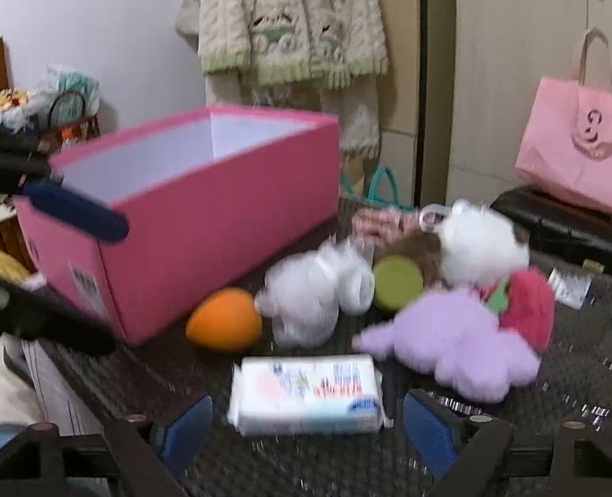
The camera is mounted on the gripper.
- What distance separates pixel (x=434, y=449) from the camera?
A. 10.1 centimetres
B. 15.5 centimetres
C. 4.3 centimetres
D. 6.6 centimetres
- A. 10.1 centimetres
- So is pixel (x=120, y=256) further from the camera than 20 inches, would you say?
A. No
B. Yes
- A. No
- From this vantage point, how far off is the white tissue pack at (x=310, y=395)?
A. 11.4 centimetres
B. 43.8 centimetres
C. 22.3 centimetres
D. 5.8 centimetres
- C. 22.3 centimetres
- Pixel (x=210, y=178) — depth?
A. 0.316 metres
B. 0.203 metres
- A. 0.316 metres
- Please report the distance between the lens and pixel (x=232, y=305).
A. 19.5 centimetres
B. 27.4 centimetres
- B. 27.4 centimetres
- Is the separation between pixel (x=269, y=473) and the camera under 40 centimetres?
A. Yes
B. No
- A. Yes
